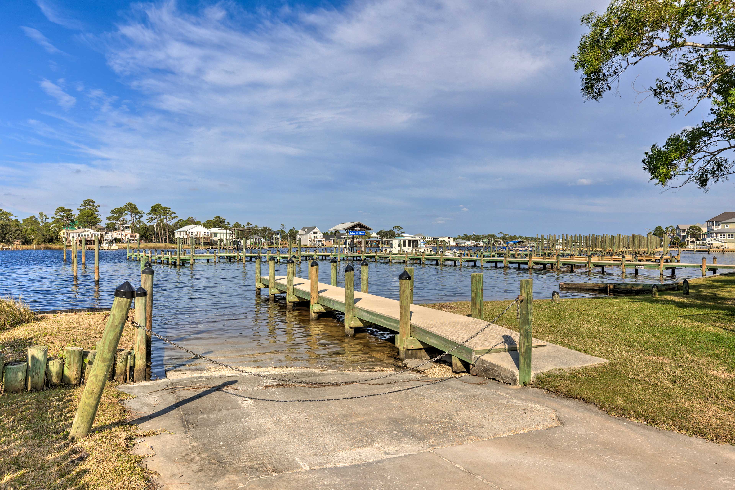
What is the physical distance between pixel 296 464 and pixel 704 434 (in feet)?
15.4

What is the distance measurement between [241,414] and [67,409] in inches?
90.3

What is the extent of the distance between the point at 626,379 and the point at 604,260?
5217 cm

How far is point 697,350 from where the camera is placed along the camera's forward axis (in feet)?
28.1

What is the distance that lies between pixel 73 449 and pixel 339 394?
3.61 meters

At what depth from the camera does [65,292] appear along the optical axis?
26875 millimetres

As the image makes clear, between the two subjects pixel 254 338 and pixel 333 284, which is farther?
pixel 333 284

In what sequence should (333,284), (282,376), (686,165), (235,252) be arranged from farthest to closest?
(235,252) > (333,284) > (686,165) > (282,376)

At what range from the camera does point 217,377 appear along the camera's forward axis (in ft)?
26.8

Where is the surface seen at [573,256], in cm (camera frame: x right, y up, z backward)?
(2565, -139, -5312)

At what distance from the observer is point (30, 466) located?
4121mm

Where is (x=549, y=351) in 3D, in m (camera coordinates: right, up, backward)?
(3.57, -2.10, -8.40)

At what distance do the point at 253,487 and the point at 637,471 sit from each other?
371 centimetres

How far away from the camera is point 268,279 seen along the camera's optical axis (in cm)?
2344

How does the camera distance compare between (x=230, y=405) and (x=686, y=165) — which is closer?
(x=230, y=405)

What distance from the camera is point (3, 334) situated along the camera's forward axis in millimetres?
10969

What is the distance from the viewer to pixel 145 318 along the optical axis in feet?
28.9

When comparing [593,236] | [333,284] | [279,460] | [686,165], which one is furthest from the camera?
[593,236]

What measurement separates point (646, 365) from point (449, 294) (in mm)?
18988

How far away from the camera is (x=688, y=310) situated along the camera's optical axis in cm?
1303

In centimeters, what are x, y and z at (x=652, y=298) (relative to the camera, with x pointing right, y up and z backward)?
(1104, -206, -1659)

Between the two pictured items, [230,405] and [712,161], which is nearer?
[230,405]

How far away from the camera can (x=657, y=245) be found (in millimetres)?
69500
